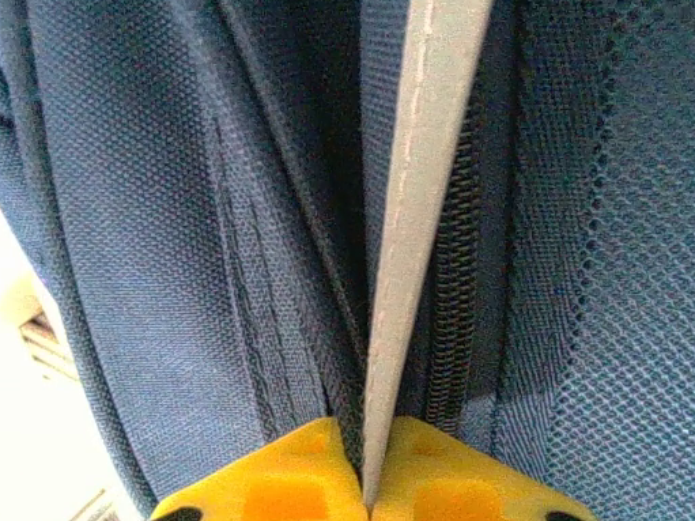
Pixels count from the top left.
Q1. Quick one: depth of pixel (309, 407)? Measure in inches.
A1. 3.9 inches

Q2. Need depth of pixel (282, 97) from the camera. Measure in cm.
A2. 8.0 centimeters

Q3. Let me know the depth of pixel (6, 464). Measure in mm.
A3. 611 millimeters

